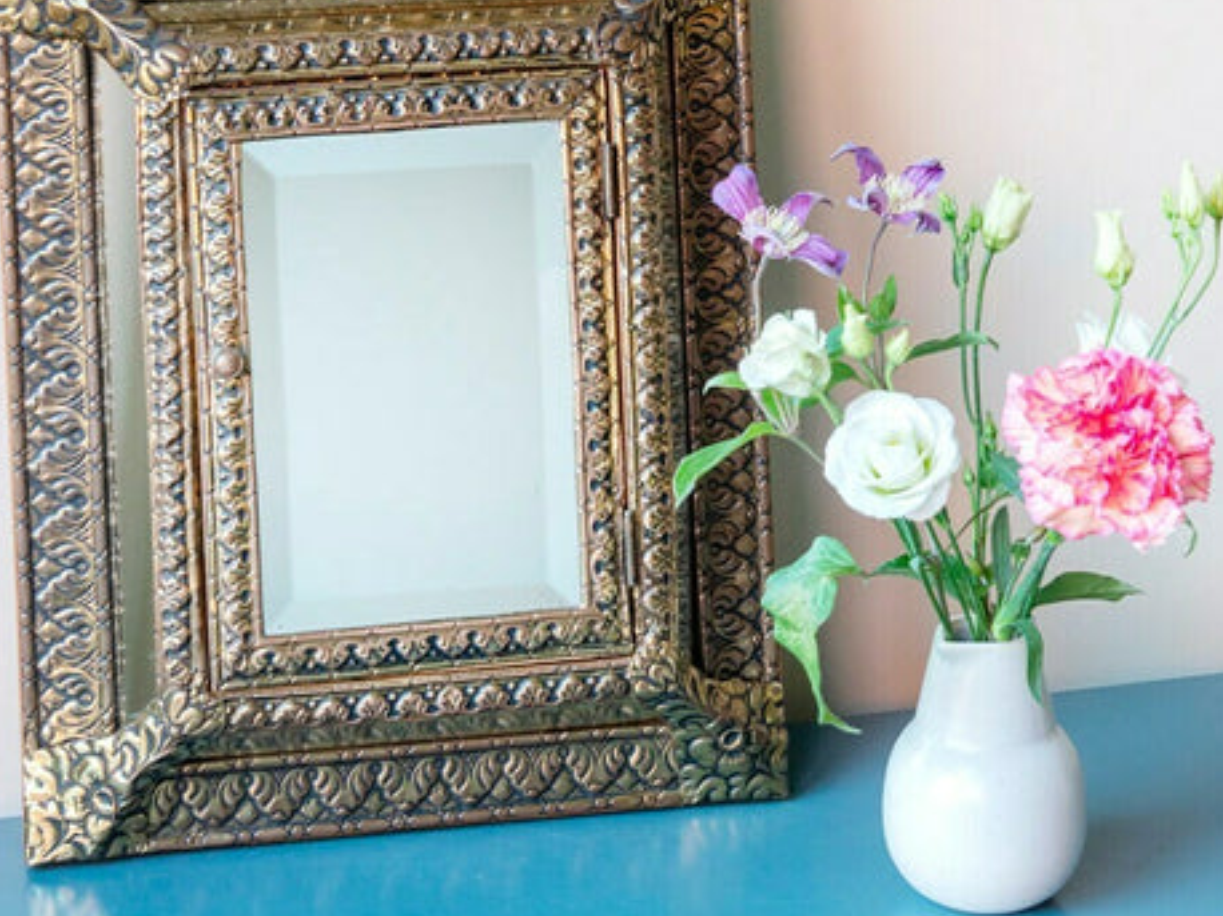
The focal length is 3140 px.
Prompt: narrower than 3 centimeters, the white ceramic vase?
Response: No.

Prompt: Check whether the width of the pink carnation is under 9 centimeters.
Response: Yes.

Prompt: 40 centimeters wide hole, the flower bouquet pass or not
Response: Yes.

